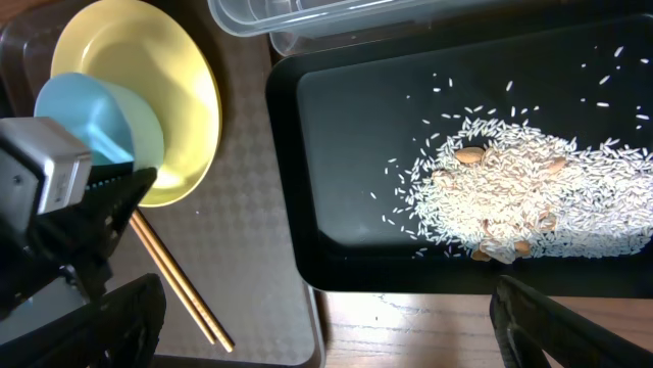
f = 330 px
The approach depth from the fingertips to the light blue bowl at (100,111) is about 9.5 inches.
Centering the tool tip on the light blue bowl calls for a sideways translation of 8.5 inches left.
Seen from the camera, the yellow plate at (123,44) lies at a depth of 12.0 inches.
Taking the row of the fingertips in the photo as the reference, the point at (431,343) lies below it.
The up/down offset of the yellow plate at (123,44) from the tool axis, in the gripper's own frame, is 2.4 inches up.
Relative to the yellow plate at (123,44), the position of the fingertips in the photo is lower.
